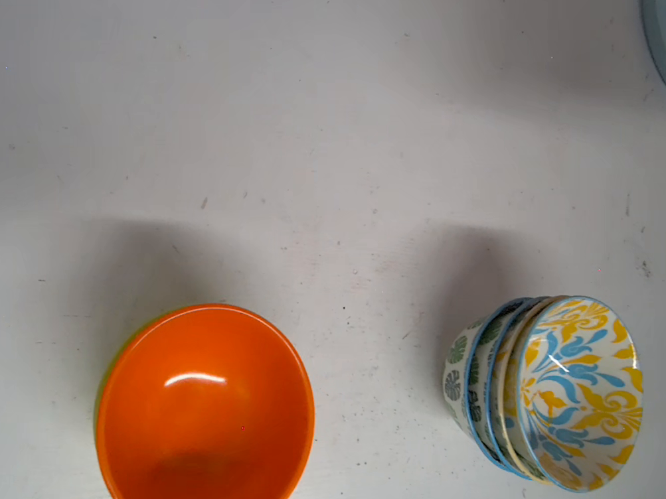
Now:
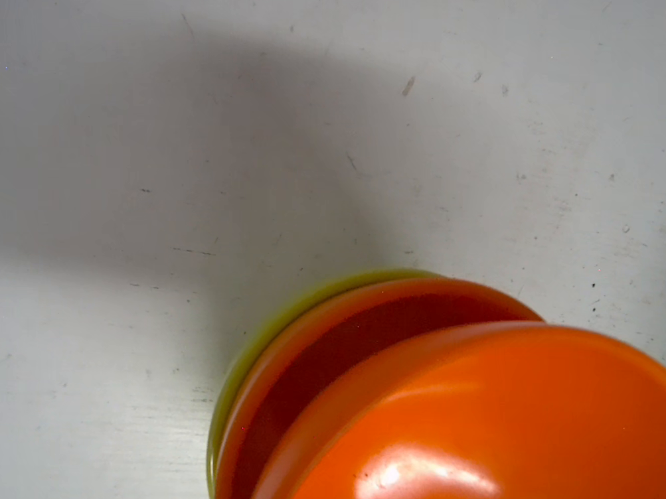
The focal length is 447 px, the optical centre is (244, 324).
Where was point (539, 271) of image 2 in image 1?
[308, 303]
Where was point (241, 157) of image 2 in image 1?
[104, 254]
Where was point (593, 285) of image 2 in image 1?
[344, 308]
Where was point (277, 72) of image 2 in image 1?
[121, 203]
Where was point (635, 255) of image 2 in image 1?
[365, 287]
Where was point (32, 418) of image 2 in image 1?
out of view
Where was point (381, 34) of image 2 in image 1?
[182, 176]
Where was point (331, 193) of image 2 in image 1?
[165, 270]
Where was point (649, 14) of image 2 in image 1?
[337, 154]
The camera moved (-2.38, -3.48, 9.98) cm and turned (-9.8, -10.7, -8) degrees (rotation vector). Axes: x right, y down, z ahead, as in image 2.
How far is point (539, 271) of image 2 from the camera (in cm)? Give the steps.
Same point in image 1: (308, 303)
Lens distortion: small
Without the rotation = (308, 303) rotated by (9.8, 10.7, 8) degrees = (407, 238)
Parallax in x = 407 − 539 = -132 px
Pixels from centre = 407 − 244 = 163 px
Depth = (focal length × move right − pixels from centre × move ahead) / parallax = (447 × (-2.38) − 163 × 9.98) / (-132) = (-1063.86 − 1626.74) / (-132) = -2690.6 / (-132) = 20.4 cm
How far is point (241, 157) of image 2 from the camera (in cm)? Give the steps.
Same point in image 1: (104, 254)
Lens distortion: small, but non-square pixels can throw off triangulation
Depth ≈ 17.2 cm
